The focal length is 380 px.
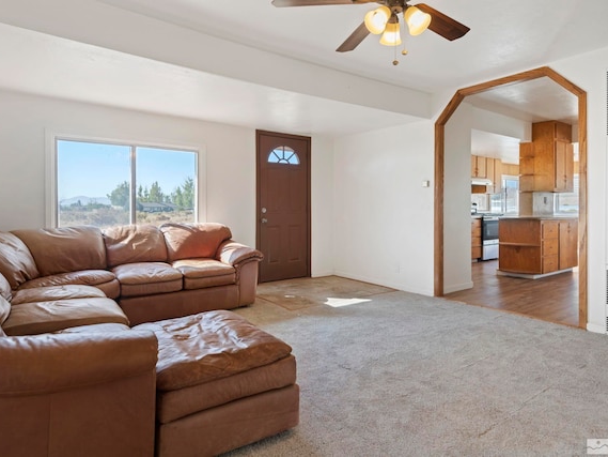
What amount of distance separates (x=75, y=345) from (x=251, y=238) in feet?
13.6

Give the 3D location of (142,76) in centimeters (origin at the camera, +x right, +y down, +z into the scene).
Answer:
(-138, -130, 323)

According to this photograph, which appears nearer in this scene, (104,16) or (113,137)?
(104,16)

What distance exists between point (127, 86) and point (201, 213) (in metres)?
1.90

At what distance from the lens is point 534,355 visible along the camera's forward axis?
8.98 ft

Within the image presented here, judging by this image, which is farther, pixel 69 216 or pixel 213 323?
pixel 69 216

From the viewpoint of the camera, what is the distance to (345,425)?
1887 mm

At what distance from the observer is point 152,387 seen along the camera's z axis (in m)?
1.47

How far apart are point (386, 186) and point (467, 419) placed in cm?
371

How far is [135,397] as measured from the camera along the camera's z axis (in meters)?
1.44

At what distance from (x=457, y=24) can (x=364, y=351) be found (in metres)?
2.29

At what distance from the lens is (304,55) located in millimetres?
3475

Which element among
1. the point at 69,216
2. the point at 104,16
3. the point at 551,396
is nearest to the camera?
the point at 551,396

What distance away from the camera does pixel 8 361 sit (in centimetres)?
122

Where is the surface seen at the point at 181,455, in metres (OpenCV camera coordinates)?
(-0.50, 0.93, 1.55)

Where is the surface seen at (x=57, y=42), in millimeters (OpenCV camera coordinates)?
(-1685, -1270, 2594)

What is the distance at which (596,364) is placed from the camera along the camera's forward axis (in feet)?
8.45

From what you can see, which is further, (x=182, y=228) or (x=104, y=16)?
(x=182, y=228)

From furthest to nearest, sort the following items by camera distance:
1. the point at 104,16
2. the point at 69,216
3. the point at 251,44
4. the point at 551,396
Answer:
the point at 69,216 > the point at 251,44 > the point at 104,16 > the point at 551,396

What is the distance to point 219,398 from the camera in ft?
5.34

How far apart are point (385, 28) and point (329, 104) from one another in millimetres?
1796

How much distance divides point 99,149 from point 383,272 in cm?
395

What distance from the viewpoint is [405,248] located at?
5.03 meters
